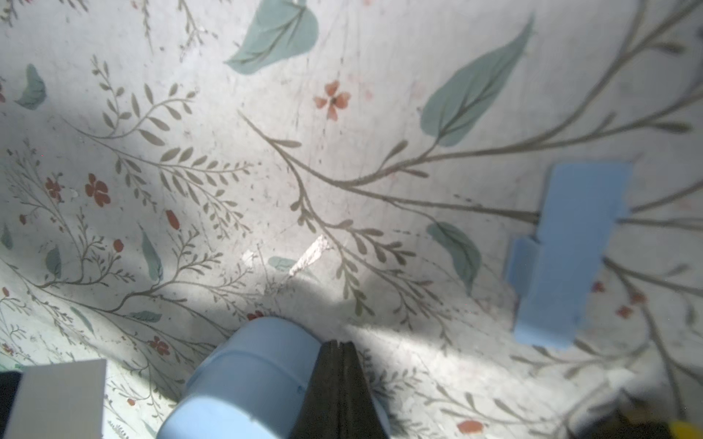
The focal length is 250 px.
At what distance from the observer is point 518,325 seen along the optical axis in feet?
0.28

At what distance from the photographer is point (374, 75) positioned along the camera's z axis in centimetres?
7.4

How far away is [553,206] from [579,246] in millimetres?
15

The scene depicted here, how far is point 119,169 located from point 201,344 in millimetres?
100

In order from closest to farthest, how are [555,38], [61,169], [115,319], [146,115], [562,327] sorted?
[555,38]
[562,327]
[146,115]
[61,169]
[115,319]

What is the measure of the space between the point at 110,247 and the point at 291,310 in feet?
0.38

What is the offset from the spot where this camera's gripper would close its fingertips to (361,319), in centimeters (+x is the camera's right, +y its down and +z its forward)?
(0.8, -0.9, 1.1)

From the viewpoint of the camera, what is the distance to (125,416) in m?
0.22

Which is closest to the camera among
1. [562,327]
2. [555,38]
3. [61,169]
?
[555,38]

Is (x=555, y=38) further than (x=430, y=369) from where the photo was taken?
No

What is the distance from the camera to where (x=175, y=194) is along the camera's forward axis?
113mm

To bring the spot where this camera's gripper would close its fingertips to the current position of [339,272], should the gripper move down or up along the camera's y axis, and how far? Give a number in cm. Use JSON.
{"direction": "up", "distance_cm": 2.9}

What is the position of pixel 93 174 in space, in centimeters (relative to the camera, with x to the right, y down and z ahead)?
(-12.6, -1.9, 12.5)

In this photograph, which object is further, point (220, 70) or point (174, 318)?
point (174, 318)

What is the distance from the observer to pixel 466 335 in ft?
0.31

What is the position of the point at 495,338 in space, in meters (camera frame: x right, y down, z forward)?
(0.057, 0.043, 0.091)

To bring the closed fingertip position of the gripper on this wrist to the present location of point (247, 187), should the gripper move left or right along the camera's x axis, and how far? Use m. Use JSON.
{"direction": "left", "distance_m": 0.039}

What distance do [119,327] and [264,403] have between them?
5.82 inches

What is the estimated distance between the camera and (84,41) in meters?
0.10

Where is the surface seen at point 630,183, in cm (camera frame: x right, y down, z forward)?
(7.7, -0.8, 6.5)

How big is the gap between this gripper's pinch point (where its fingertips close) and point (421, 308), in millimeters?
35

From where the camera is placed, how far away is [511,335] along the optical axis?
8.9 cm

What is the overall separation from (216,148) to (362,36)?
0.07 meters

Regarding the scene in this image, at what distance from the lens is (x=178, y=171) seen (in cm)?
10.9

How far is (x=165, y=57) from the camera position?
9.2cm

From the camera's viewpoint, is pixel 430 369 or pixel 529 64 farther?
pixel 430 369
